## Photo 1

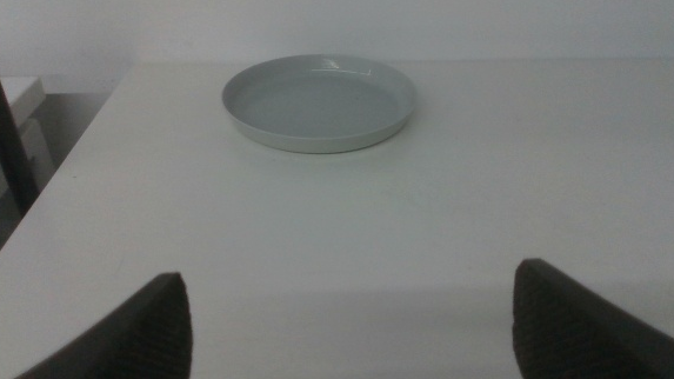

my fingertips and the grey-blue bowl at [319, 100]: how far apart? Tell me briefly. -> roughly 42.2 cm
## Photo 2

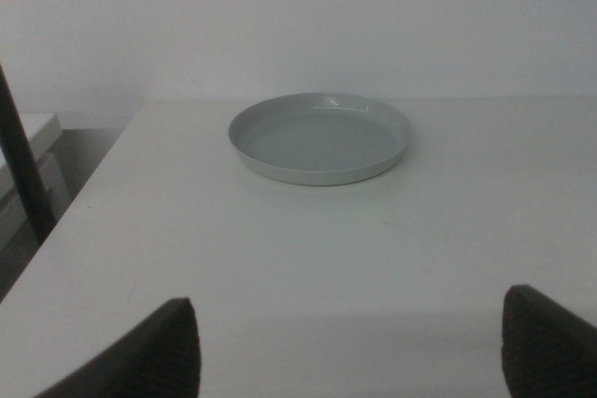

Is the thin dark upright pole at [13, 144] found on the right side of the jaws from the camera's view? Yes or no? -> no
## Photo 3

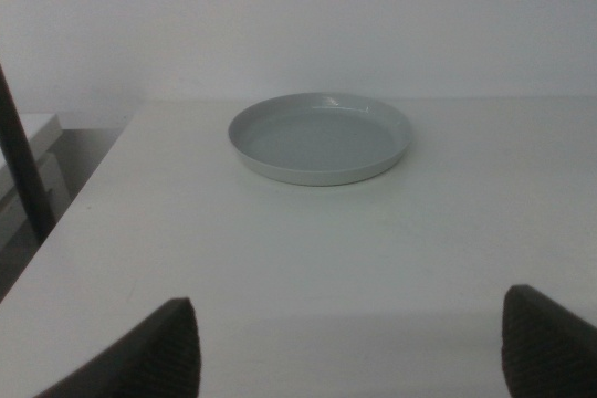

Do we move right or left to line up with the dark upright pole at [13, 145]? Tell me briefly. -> Left for the dark upright pole at [13, 145].
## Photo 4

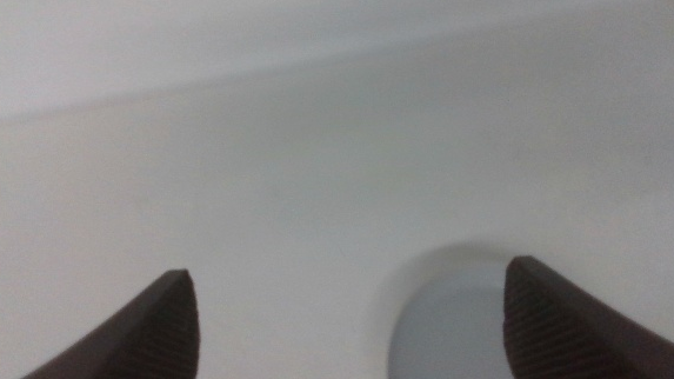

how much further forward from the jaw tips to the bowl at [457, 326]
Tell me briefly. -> Estimated 25.6 cm.
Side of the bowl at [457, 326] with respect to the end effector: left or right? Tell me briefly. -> Easy: right.
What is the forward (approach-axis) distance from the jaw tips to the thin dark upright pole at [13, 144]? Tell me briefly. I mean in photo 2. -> Around 26.2 cm forward.
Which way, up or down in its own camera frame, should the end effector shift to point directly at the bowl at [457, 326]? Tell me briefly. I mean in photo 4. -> In the picture, down.
